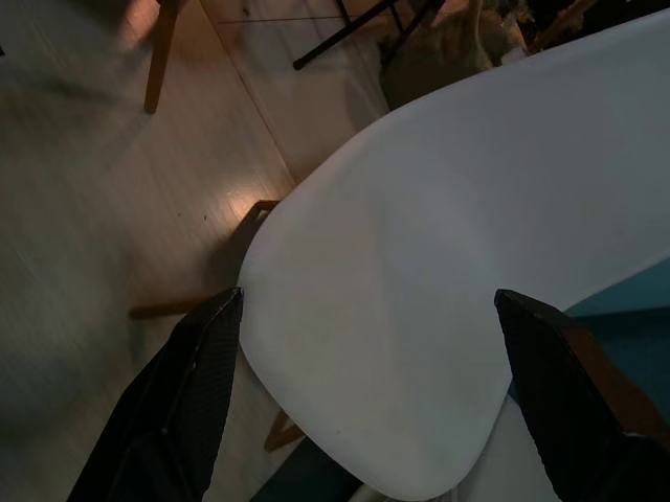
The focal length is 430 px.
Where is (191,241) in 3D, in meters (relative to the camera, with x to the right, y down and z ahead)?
(-0.287, -0.004, 0.854)

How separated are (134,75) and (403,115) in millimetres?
621

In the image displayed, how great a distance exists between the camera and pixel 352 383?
1.576 ft

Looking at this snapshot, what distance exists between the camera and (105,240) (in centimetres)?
76.6

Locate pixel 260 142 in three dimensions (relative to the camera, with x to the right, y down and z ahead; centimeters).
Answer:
(-17.7, -24.3, 102.4)

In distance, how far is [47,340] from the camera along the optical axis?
2.246ft

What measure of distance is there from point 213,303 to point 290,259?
35.3 cm

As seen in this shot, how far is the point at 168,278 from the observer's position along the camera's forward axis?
812 mm

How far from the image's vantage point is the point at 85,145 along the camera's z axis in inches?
30.94

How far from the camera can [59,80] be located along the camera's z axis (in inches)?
31.03

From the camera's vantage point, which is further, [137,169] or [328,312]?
[137,169]

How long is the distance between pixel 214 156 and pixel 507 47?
35.86 inches

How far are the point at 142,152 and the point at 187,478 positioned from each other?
868mm

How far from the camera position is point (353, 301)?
1.655 feet

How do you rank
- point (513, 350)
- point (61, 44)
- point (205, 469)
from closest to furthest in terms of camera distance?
point (205, 469) → point (513, 350) → point (61, 44)

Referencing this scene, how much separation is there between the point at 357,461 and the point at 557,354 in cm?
44.8

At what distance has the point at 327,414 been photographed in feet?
1.49

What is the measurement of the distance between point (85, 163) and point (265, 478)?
0.70 metres

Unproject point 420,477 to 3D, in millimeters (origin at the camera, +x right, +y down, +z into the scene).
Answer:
(107, 288, 514)

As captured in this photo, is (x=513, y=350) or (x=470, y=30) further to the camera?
(x=470, y=30)

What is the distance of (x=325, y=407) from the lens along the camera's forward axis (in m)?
0.45

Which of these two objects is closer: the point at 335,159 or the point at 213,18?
the point at 335,159

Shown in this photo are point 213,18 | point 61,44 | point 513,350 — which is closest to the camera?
point 513,350
